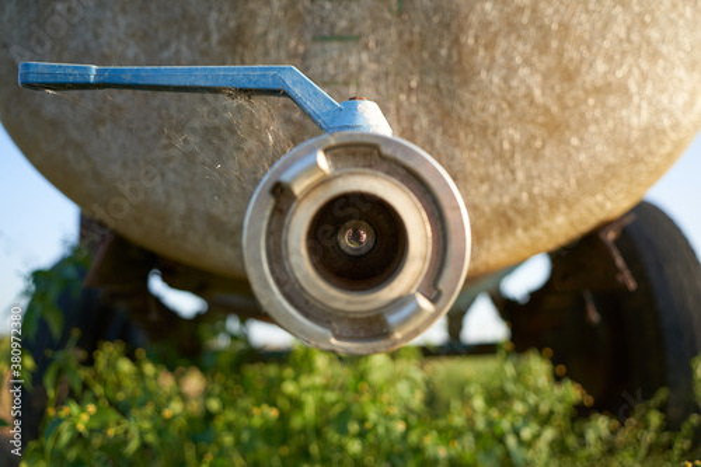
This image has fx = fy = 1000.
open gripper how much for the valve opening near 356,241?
4.4 centimetres
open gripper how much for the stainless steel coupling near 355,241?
9.4 centimetres
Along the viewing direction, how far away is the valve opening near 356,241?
44.5 centimetres
